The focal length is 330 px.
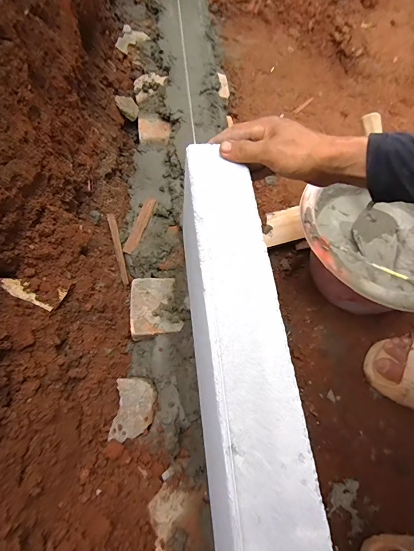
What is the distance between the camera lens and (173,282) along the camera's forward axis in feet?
1.904

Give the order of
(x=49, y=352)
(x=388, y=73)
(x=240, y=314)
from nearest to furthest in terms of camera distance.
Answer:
(x=240, y=314)
(x=49, y=352)
(x=388, y=73)

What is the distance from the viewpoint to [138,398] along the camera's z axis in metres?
0.499

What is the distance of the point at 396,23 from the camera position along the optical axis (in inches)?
35.54

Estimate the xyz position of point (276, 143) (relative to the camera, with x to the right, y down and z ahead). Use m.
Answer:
(0.077, -0.145, 0.357)

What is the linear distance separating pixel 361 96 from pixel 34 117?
0.849 metres

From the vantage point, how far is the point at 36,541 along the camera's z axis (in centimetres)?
37.7

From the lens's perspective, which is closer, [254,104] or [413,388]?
[413,388]

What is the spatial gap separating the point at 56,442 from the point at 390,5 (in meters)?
1.303

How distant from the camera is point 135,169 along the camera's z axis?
0.704 m

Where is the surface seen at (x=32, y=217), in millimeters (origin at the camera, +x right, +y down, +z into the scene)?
(-244, -81, 457)

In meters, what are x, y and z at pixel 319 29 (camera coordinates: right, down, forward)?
(0.309, -0.678, 0.901)

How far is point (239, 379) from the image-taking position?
11.40 inches

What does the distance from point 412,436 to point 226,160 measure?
1.832 feet

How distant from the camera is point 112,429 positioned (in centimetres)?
48.7

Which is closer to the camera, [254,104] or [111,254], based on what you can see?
[111,254]

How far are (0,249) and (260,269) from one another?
0.338 metres

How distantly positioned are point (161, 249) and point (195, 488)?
381 mm

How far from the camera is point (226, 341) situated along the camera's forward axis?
0.302 m

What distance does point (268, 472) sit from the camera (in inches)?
10.24

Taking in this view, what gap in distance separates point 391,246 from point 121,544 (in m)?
0.624

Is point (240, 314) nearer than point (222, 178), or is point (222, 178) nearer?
point (240, 314)

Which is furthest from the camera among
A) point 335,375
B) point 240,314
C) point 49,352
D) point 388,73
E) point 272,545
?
point 388,73
